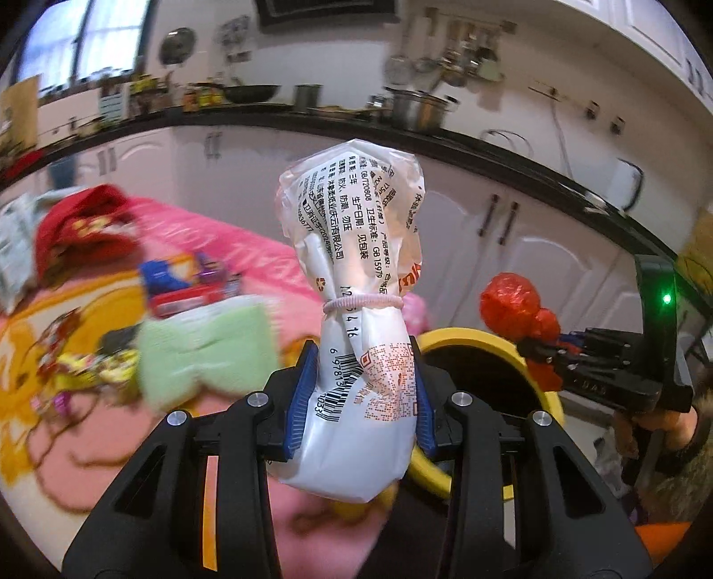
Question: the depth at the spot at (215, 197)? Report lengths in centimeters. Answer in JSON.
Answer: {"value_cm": 115.9}

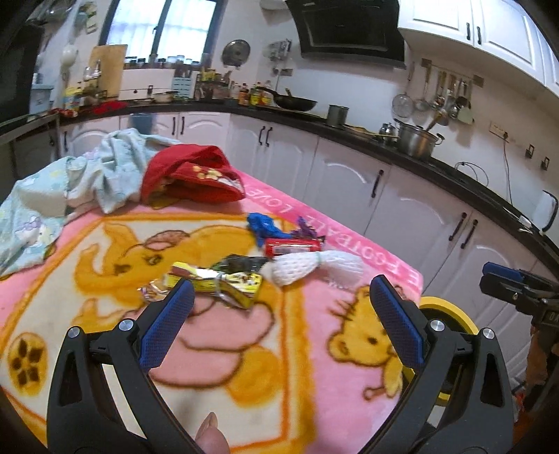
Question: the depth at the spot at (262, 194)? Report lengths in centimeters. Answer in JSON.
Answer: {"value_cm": 55.9}

